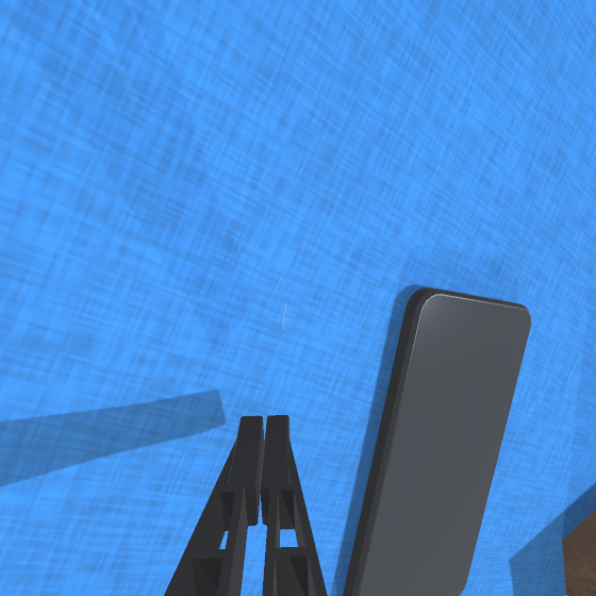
How far do you reckon pixel x=371, y=192 is from the phone near x=437, y=444?
=> 10.3 cm
How far do you reckon pixel x=556, y=309 is from pixel x=285, y=26?
=> 17.3 cm
How far do you reckon pixel x=208, y=412 is from pixel x=319, y=459?
=> 4.9 cm
